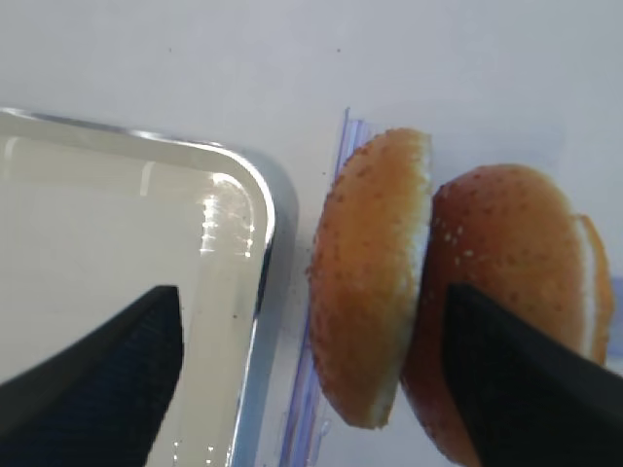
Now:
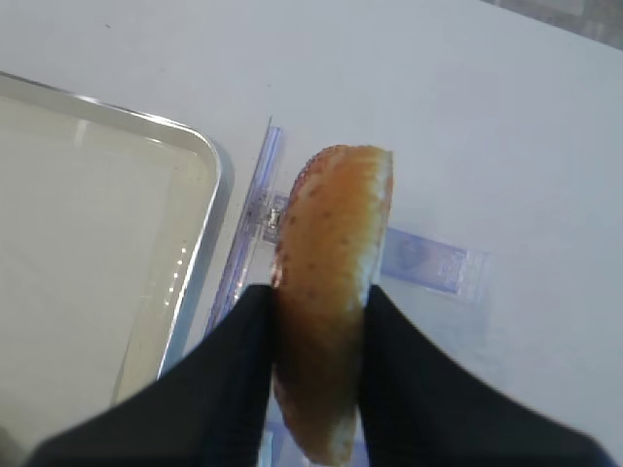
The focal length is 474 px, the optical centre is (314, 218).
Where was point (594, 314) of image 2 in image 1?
out of view
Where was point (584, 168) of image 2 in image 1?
out of view
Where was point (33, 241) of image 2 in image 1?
[20, 336]
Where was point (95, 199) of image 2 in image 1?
[96, 266]
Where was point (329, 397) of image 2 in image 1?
moved
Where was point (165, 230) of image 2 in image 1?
[203, 301]
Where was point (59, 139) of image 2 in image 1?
[32, 180]
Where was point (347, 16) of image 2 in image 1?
out of view
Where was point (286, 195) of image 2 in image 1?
hidden
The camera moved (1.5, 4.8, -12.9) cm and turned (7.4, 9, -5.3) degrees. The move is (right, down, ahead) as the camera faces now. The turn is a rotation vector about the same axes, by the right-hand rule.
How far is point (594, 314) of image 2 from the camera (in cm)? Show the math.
Same point in image 1: out of view, so can't triangulate
Estimated depth ≈ 35.7 cm
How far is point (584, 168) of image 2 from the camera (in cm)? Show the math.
Same point in image 1: out of view, so can't triangulate
Estimated depth ≈ 36.4 cm
